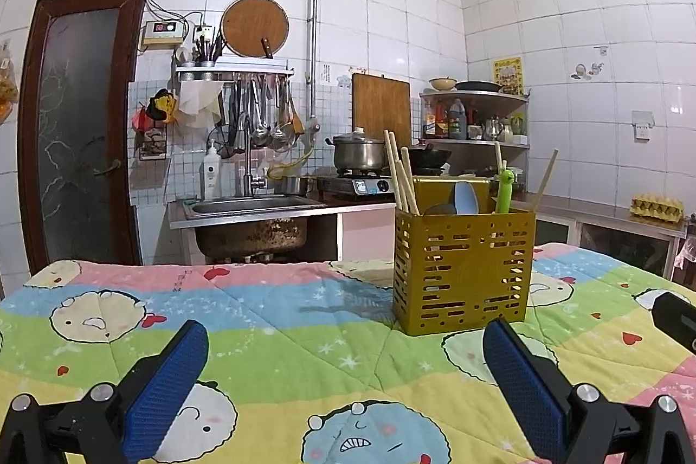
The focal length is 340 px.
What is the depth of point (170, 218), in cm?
102.9
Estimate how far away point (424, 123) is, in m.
2.107
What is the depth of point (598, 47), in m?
1.348
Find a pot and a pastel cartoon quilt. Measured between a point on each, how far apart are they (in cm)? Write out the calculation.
Pot: pixel (357, 152), depth ≈ 148.1 cm
Pastel cartoon quilt: pixel (336, 450), depth ≈ 18.3 cm
Gap in the image plane ≈ 49.5 cm
Depth gap = 148.1 - 18.3 = 129.8 cm
Distance = √(gap in the image plane² + depth gap²) = √(49.5² + 129.8²) = 138.9 cm
